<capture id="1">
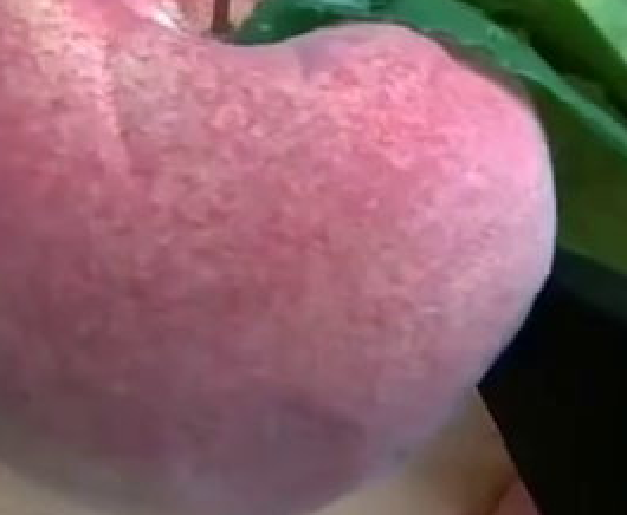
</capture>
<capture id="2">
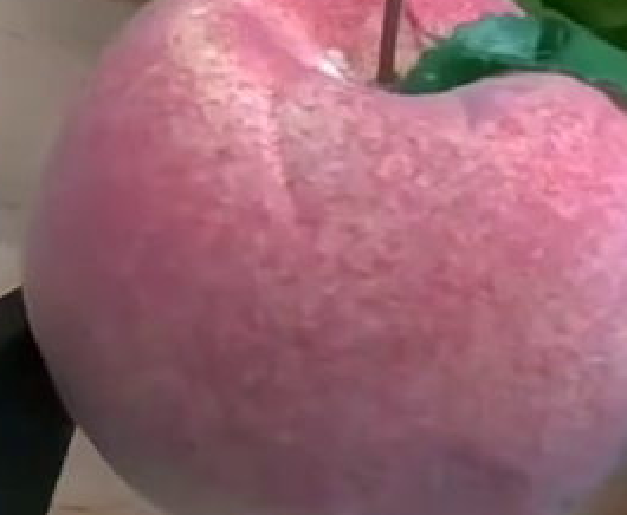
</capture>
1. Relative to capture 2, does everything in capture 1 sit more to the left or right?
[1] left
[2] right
1
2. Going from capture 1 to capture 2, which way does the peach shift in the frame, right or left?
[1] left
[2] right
2
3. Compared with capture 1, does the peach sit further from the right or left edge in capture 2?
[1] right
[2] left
2
